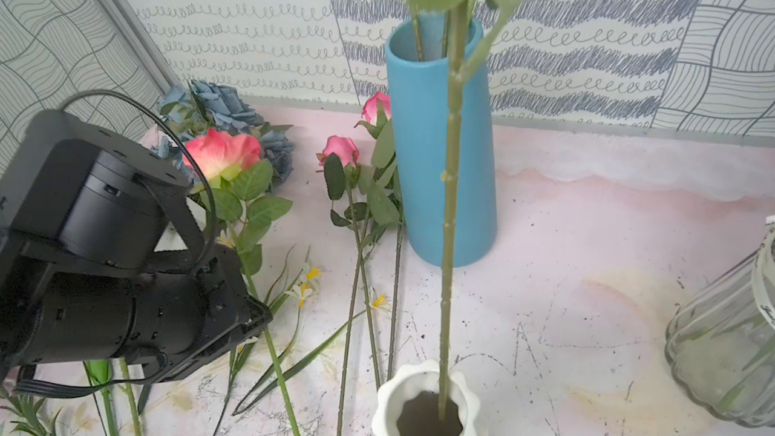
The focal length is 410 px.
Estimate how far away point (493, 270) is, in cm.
43.3
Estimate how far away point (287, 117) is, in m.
0.643
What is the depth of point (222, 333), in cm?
29.3
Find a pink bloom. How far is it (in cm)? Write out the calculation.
Position in the image: (222, 153)
Edges: (199, 167), (251, 135)
Size in the image = sqrt((251 - 199)^2 + (167 - 135)^2) = 61 px
Real size: about 5.2 cm
Distance = focal length * real size / size in the image = 410 * 5.2 / 61 = 35.0 cm
